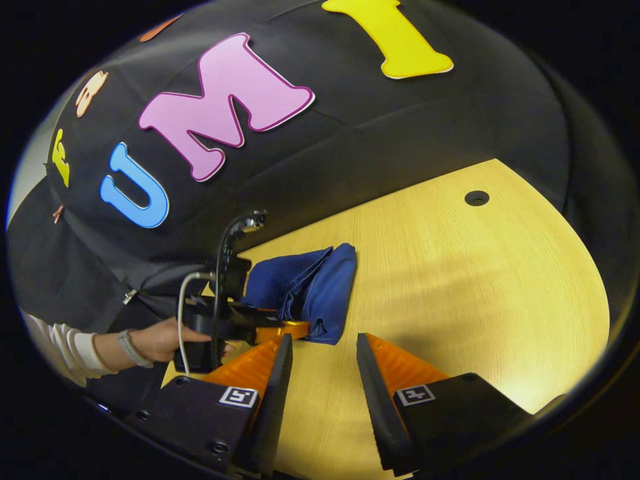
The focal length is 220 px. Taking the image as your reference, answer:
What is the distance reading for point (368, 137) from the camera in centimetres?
41.9

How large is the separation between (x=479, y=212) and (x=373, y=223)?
0.815ft

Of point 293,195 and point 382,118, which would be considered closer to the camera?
point 382,118

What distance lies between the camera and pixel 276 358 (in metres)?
0.109

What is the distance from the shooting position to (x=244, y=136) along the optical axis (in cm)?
41.3

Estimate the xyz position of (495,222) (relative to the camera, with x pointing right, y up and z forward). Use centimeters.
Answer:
(33.0, 4.0, 30.1)

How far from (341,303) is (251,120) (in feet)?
1.543

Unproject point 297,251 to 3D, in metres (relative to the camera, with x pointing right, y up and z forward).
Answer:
(-0.060, -0.034, 0.571)

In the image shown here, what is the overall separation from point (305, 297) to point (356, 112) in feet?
1.487

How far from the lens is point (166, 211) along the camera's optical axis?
0.563m

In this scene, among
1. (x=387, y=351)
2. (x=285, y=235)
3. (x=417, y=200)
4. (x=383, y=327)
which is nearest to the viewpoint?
(x=387, y=351)

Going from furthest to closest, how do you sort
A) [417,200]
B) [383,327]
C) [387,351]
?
[417,200]
[383,327]
[387,351]

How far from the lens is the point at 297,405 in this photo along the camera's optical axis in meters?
0.251

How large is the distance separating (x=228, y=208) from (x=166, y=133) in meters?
0.313

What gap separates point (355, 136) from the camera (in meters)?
0.419

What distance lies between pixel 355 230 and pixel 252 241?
14.32 inches

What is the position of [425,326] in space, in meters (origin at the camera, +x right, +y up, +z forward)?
(0.155, -0.142, 0.262)

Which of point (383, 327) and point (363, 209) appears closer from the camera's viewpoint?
point (383, 327)

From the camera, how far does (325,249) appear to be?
1.609 feet

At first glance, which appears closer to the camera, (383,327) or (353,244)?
(383,327)

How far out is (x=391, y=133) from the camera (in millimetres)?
407

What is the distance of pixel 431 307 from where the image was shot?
0.279 m

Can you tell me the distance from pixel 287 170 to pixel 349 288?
338mm
